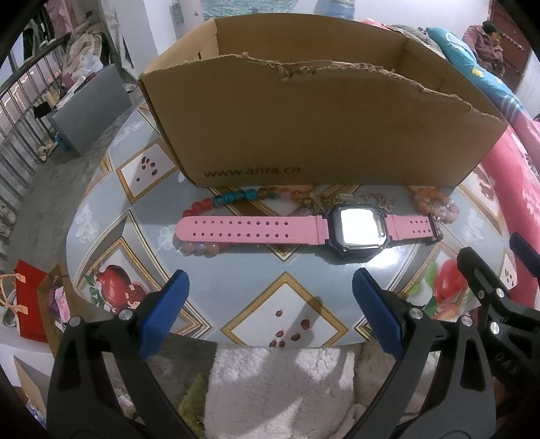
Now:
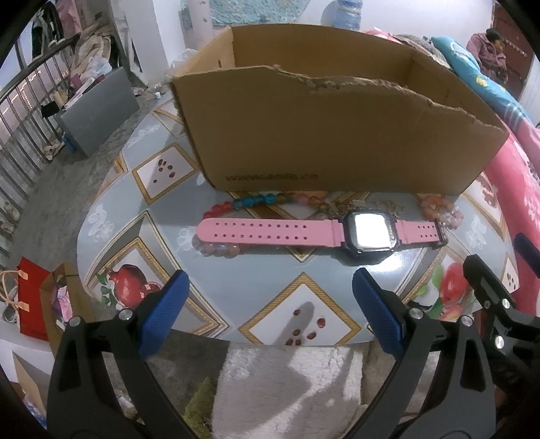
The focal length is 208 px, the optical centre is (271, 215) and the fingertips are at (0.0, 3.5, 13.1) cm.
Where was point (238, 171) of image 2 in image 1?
[216, 166]
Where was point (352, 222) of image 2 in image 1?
[338, 218]
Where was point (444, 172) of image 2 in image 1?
[438, 164]
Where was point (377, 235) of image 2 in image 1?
[365, 231]
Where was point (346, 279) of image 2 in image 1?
[332, 278]
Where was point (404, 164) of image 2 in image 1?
[394, 155]
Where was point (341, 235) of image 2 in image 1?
[325, 232]
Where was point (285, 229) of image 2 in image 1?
[265, 226]
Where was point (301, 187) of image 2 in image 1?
[284, 181]
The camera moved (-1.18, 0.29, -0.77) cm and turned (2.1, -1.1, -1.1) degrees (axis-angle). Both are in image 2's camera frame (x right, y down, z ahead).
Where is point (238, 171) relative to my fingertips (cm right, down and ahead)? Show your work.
Match in image 1: (216, 166)
Lens distortion: too large to triangulate
Estimated depth ≈ 16.0 cm
Right of the camera = (x − centre x) × depth ÷ focal length = (238 − 271) × 16.0 ÷ 208 = -2.5 cm
Down from the camera = (y − centre y) × depth ÷ focal length = (171 − 215) × 16.0 ÷ 208 = -3.4 cm
From the fingertips = (right, down, depth) − fingertips = (-2.5, -3.4, 16.0) − (0.0, 3.5, 13.1) = (-2.5, -6.9, 2.9) cm
Is that point where the fingertips would close? no
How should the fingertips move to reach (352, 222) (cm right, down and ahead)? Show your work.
Match in image 1: (338, 218)
Lens distortion: too large to triangulate
Estimated depth ≈ 15.3 cm
Right of the camera ≈ 6.3 cm
Down from the camera ≈ 0.5 cm
From the fingertips = (right, down, depth) − fingertips = (6.3, 0.5, 15.3) − (0.0, 3.5, 13.1) = (6.3, -3.0, 2.2) cm
Is that point where the fingertips would close? no
